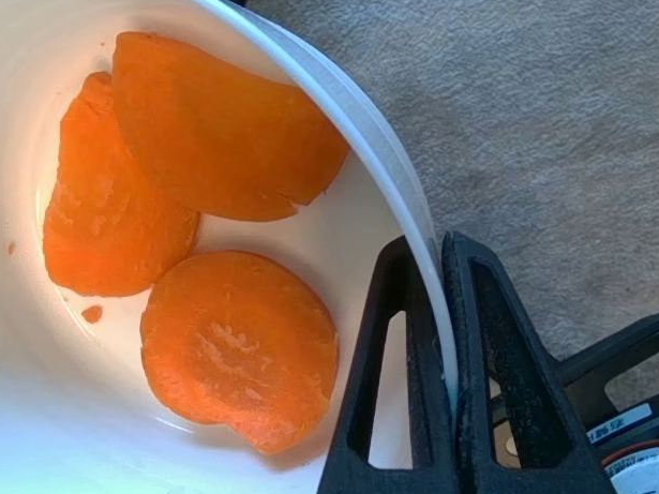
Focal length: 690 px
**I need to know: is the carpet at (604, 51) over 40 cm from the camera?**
yes

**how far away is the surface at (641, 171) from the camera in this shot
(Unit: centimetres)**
73.8

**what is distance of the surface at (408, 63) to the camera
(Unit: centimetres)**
73.6

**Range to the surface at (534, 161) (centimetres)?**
75.3

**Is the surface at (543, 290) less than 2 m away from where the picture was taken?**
yes

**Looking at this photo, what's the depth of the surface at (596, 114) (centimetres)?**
72.4

